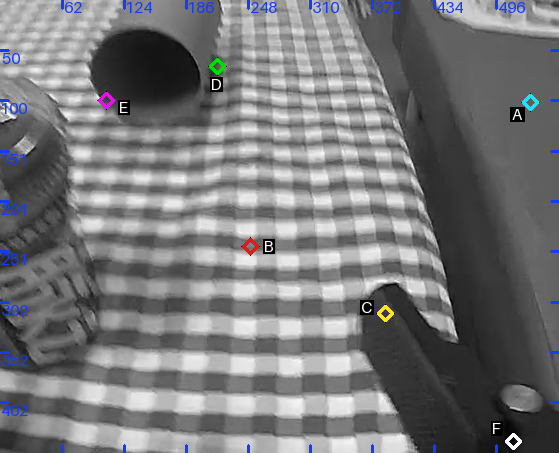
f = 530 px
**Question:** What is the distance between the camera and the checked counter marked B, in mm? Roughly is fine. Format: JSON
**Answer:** {"result_mm": 263}

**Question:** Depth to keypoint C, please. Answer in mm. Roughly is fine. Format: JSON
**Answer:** {"result_mm": 105}

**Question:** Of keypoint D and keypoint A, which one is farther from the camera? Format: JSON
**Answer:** {"result": "keypoint A"}

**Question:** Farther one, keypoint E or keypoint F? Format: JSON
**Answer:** {"result": "keypoint E"}

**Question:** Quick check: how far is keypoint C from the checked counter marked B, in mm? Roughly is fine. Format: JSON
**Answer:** {"result_mm": 161}

